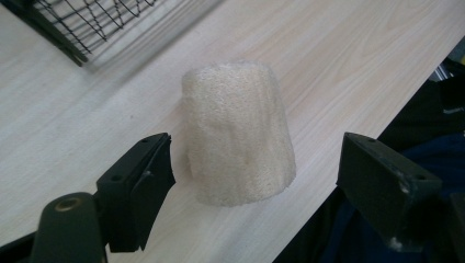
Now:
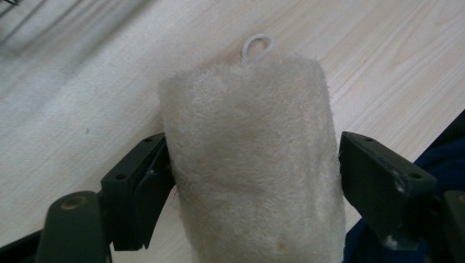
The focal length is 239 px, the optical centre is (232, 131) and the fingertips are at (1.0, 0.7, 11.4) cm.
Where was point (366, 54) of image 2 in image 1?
[315, 74]
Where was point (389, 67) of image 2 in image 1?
[333, 84]
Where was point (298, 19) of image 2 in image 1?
[274, 45]
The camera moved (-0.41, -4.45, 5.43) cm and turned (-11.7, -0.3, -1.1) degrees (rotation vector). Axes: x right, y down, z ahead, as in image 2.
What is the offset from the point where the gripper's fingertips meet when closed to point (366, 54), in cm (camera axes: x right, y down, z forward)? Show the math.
Same point in image 1: (315, 74)
Lens distortion: small
With the camera's turn undone = (315, 74) rotated by (11.7, 0.3, 1.1) degrees = (324, 21)
Parallax in x = 324 − 366 = -42 px
Pixels from centre = 324 − 232 = 92 px
Depth = (focal length × move right − pixels from centre × move ahead) / parallax = (239 × (-0.41) − 92 × 5.43) / (-42) = (-97.99 − 499.56) / (-42) = -597.55 / (-42) = 14.2 cm
Right of the camera ≈ 8.1 cm
Down from the camera ≈ -4.7 cm
Offset = (right, down, depth) − fingertips = (8.1, -4.7, 14.2) − (1.0, 0.7, 11.4) = (7.1, -5.4, 2.8) cm
Is that point where the fingertips would close? no
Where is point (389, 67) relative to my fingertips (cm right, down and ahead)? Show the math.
Same point in image 1: (333, 84)
Lens distortion: small
With the camera's turn undone = (333, 84) rotated by (11.7, 0.3, 1.1) degrees = (342, 32)
Parallax in x = 342 − 389 = -47 px
Pixels from centre = 342 − 232 = 110 px
Depth = (focal length × move right − pixels from centre × move ahead) / parallax = (239 × (-0.41) − 110 × 5.43) / (-47) = (-97.99 − 597.3) / (-47) = -695.29 / (-47) = 14.8 cm
Right of the camera = (x − centre x) × depth / focal length = (389 − 232) × 14.8 / 239 = 9.7 cm
Down from the camera = (y − centre y) × depth / focal length = (67 − 131) × 14.8 / 239 = -4.0 cm
Offset = (right, down, depth) − fingertips = (9.7, -4.0, 14.8) − (1.0, 0.7, 11.4) = (8.7, -4.7, 3.4) cm
Is that point where the fingertips would close? no
